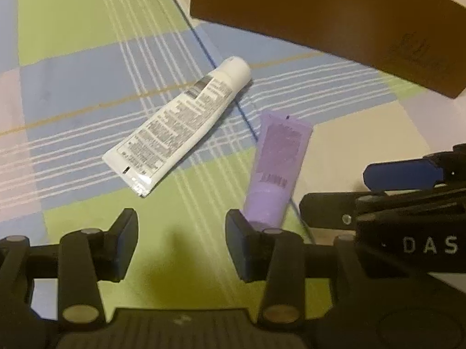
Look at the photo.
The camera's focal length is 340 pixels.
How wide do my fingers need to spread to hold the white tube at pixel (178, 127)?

For the white tube at pixel (178, 127), the width is 0.04 meters.

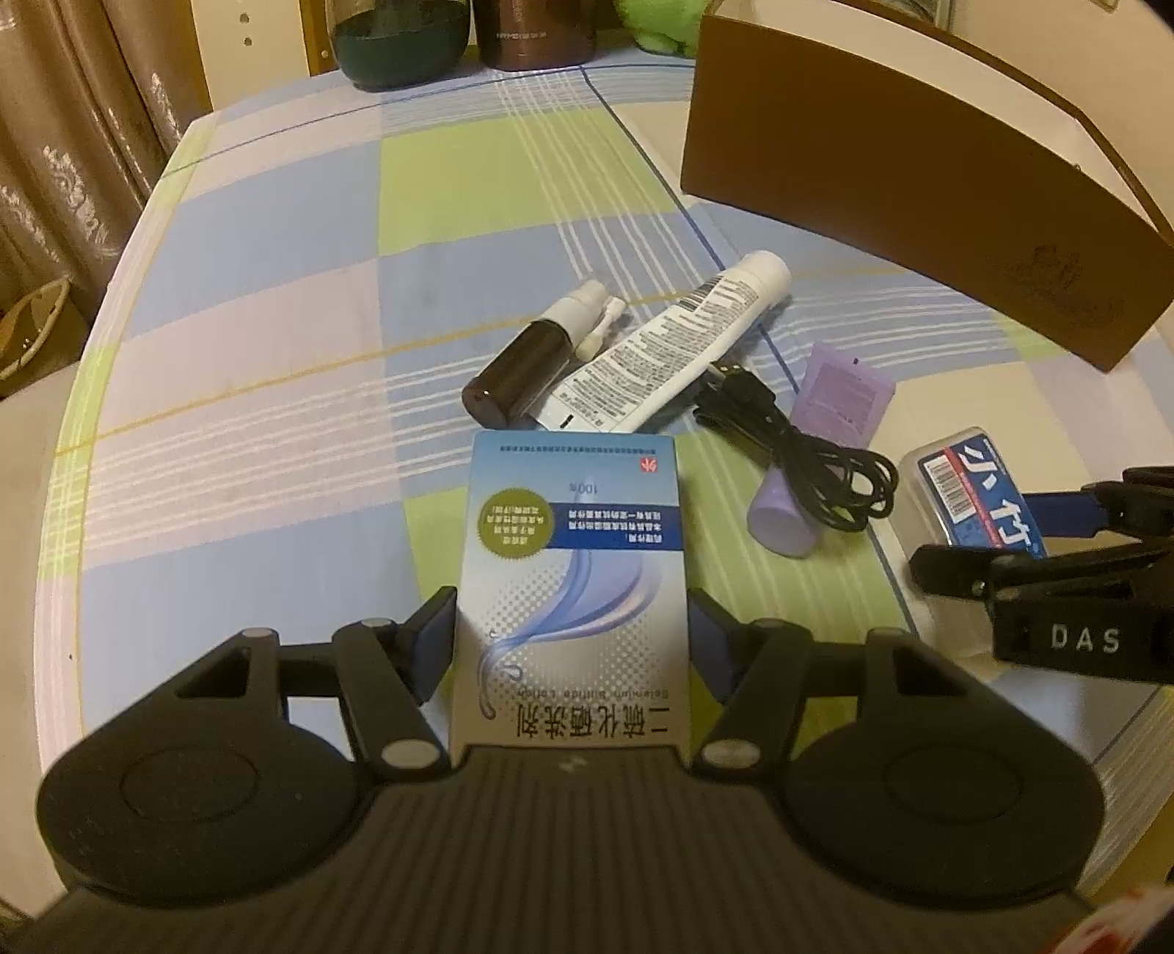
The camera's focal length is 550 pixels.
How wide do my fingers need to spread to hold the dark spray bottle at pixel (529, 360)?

For the dark spray bottle at pixel (529, 360), the width is 0.02 meters.

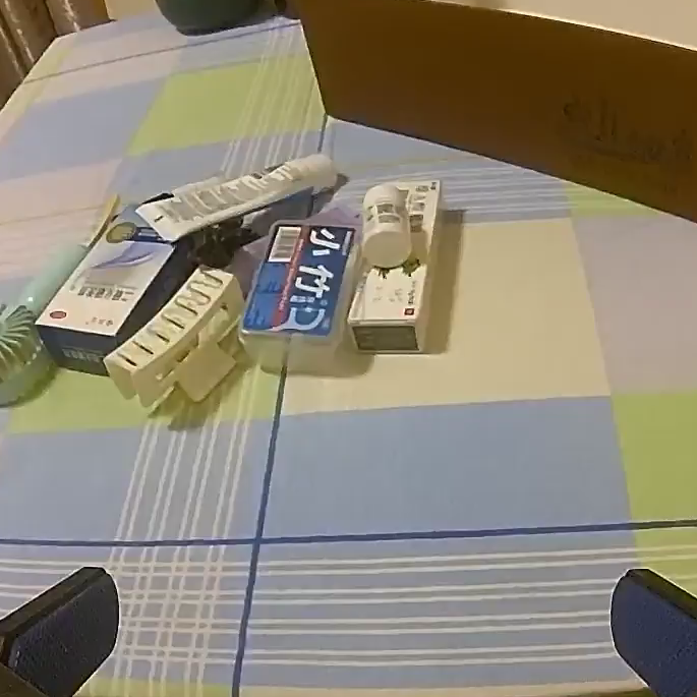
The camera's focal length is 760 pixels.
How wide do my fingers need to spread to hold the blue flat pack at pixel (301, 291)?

For the blue flat pack at pixel (301, 291), the width is 0.05 meters.

